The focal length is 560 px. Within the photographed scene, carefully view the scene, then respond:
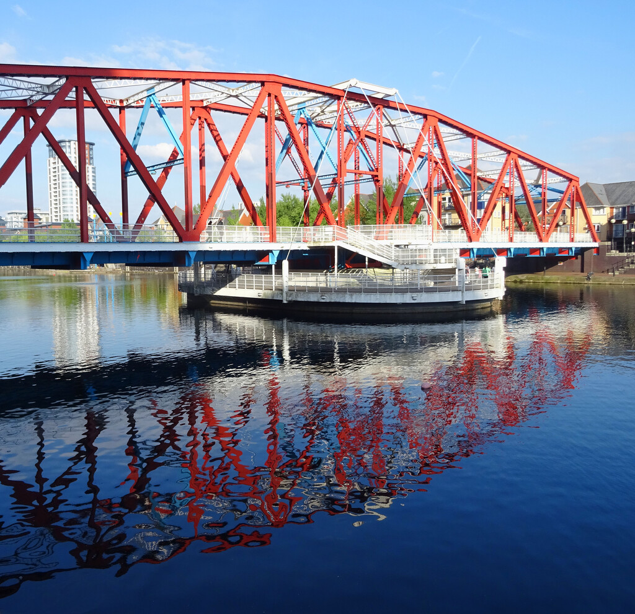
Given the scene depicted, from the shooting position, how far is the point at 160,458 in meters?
16.0

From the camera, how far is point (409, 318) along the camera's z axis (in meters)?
43.3

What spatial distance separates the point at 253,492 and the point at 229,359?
17.2 metres

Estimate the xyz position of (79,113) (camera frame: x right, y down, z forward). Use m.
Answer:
(-14.21, -11.53, 33.44)

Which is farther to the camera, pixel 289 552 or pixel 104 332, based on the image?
pixel 104 332

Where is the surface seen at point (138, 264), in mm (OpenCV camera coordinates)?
(-11848, -2834, 37156)

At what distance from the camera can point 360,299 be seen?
142 feet

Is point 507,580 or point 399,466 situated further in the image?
point 399,466

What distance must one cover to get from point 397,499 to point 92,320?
39003 mm

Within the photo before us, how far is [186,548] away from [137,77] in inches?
1304

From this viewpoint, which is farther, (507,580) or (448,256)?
(448,256)

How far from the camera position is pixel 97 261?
35.1 meters

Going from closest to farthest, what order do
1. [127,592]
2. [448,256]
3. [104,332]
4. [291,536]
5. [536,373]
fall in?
[127,592] < [291,536] < [536,373] < [104,332] < [448,256]

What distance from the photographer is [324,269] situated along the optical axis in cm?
5666

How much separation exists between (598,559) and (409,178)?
47653 mm

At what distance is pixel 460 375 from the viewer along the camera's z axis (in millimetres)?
25609

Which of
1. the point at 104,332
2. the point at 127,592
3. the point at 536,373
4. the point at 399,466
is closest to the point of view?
the point at 127,592

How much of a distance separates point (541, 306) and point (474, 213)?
15.8m

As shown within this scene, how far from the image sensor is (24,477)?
581 inches

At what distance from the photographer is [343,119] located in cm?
4909

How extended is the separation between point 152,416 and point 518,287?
68.3 m

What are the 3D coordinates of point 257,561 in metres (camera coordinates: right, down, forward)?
(-1.17, 4.92, 10.87)

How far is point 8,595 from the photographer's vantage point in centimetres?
984
